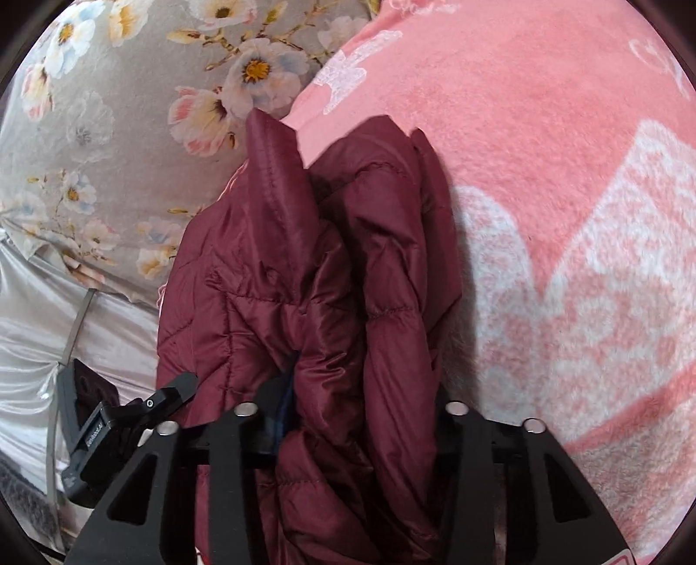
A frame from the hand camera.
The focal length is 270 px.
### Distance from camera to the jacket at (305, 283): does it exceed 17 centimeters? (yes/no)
no

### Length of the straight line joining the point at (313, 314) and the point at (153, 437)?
Roughly 7.2 centimeters.

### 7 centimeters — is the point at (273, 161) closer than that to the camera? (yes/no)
no

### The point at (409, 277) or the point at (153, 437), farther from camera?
I think the point at (409, 277).

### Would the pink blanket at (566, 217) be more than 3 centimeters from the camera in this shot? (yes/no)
yes

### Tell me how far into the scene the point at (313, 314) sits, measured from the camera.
About 9.8 centimeters.

